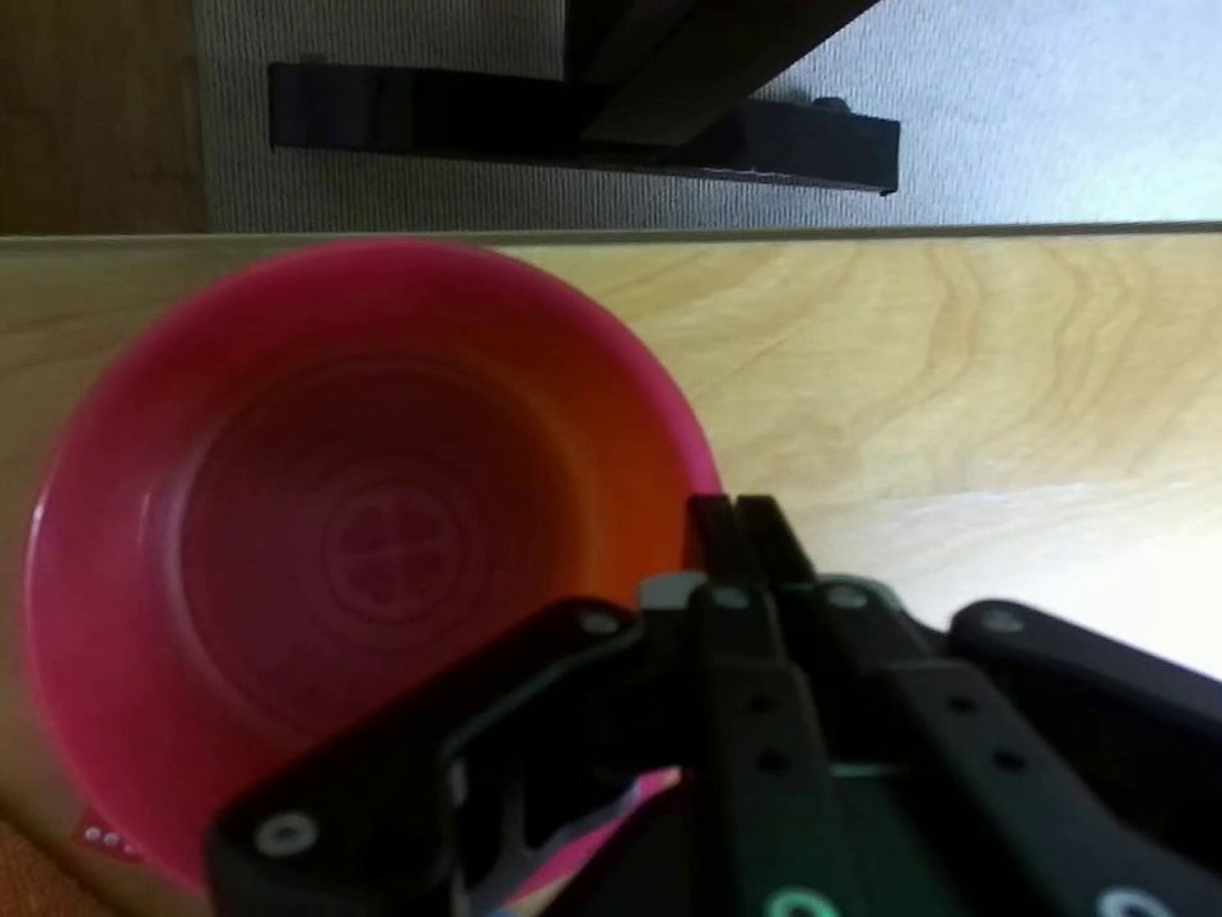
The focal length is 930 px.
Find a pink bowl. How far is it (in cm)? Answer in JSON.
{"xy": [399, 549], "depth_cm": 19.1}
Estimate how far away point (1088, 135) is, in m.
1.102
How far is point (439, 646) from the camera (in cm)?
19.4
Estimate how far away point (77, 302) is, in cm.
19.6
